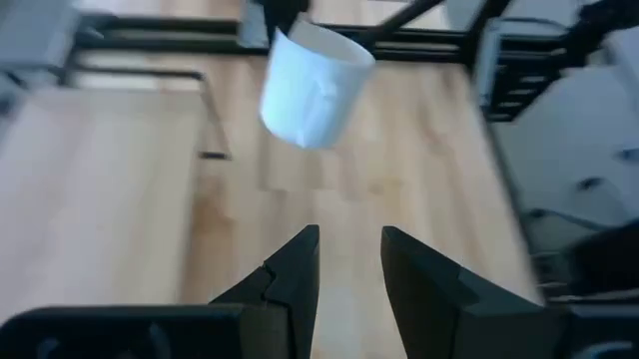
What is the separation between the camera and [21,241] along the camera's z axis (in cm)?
28.8

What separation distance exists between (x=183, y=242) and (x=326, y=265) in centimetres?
21.4

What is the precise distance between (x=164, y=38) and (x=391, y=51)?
0.431 metres

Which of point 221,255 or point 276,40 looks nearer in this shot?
point 276,40

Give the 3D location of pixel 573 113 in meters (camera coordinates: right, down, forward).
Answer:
(1.287, -0.357, 1.637)

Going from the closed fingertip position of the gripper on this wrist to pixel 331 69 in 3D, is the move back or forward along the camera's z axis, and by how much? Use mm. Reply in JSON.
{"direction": "forward", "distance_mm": 146}

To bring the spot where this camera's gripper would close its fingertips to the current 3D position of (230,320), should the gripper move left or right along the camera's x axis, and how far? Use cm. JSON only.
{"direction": "left", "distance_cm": 2.0}

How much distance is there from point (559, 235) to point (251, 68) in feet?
4.343

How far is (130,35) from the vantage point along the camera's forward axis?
592 mm

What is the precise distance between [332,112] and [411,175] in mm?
294

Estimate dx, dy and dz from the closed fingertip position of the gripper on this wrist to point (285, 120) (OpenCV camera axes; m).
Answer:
(-0.043, -0.075, 0.181)

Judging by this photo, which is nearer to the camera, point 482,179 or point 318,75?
point 318,75

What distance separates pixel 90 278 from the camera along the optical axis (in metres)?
0.280

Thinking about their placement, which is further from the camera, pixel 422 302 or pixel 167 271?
pixel 167 271

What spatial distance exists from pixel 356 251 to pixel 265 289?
1.368 feet

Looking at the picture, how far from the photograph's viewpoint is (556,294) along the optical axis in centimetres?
43.8

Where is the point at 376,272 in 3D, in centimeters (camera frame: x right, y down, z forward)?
(7.8, 12.8, 45.8)

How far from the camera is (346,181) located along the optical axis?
518 millimetres

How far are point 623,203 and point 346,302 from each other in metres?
1.607

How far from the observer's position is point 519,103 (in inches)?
29.69

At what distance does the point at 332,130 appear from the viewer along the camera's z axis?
0.294m

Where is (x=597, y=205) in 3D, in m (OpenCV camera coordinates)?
(1.190, 0.100, 1.382)

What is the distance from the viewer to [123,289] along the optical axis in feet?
0.916

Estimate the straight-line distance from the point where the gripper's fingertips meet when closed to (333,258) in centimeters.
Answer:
36.2

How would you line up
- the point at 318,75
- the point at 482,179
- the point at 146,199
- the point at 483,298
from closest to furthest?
the point at 483,298, the point at 318,75, the point at 146,199, the point at 482,179

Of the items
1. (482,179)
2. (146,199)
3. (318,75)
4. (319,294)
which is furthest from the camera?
(482,179)

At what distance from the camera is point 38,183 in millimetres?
314
